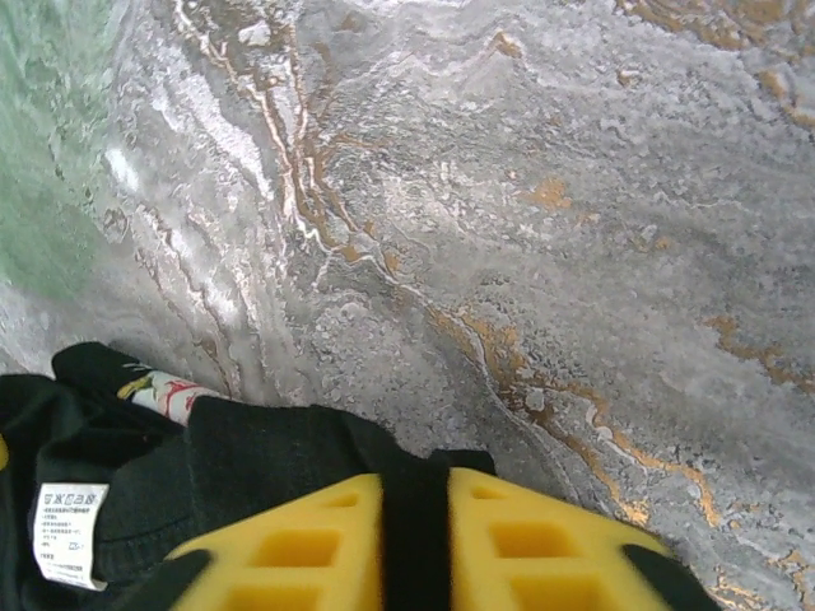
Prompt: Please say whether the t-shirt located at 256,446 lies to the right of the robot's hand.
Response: No.

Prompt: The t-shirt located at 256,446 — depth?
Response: 0.110 metres.

